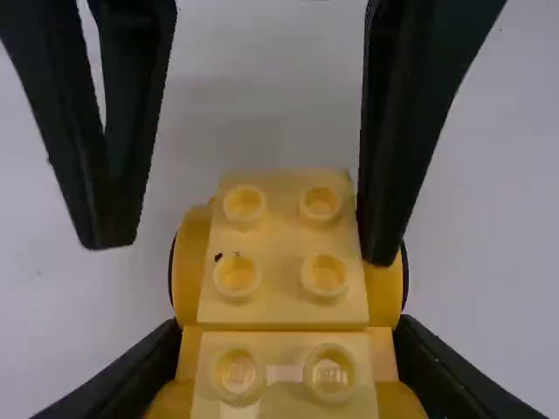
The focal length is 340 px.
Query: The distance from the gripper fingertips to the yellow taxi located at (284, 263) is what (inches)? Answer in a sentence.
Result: Distance from the claw tips to the yellow taxi located at (284, 263) is estimated at 1.3 inches.
